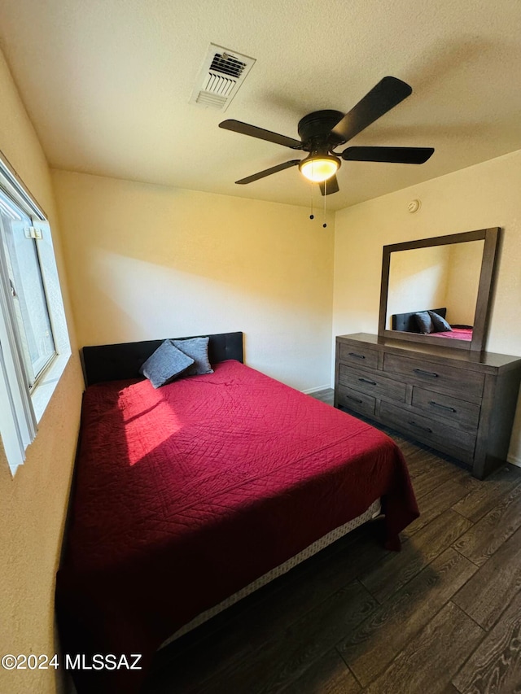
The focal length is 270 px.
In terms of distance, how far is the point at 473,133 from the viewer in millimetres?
1799

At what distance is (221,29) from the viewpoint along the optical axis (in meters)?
1.07

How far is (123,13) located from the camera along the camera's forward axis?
996 millimetres

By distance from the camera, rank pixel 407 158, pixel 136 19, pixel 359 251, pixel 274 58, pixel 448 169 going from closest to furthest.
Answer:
pixel 136 19
pixel 274 58
pixel 407 158
pixel 448 169
pixel 359 251

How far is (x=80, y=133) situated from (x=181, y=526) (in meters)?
2.32

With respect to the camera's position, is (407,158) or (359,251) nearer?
(407,158)

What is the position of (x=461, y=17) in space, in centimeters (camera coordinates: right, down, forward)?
(76, -125, 104)

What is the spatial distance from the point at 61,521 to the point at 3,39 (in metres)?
1.92

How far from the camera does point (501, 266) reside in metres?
2.24

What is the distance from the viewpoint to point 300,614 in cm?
127

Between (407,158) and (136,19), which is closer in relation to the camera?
(136,19)

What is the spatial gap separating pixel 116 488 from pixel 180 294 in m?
2.04

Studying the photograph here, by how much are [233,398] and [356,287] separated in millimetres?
2321

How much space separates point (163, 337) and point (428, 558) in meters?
2.68

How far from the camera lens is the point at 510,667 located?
108 cm

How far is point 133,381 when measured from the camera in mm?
2562

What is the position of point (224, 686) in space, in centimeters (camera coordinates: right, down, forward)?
(-14, 131, 105)

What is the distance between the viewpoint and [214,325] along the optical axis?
309 cm

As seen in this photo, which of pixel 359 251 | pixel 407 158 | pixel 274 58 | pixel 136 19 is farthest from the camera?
pixel 359 251

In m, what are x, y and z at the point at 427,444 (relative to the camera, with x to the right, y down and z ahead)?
(1.49, 0.87, 2.43)

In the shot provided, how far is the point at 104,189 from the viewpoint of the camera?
2.42 metres

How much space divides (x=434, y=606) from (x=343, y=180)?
3051 millimetres
